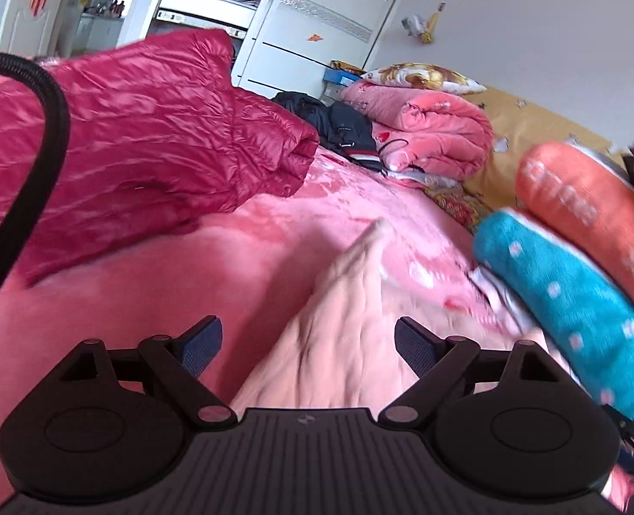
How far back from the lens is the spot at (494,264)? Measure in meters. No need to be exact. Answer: 0.54
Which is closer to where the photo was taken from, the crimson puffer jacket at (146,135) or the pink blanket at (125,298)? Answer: pink blanket
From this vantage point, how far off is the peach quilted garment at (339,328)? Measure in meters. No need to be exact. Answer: 0.22
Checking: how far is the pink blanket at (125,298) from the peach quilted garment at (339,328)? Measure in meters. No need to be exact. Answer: 0.17
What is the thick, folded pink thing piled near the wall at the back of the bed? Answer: A folded blanket or quilt
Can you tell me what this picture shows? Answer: A black gripper is over a bed with pink bedding, where a shiny crimson quilted item, a pale pink piece of fabric, folded bedding and rolled-up colorful textiles are lying.
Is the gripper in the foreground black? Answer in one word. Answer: Yes
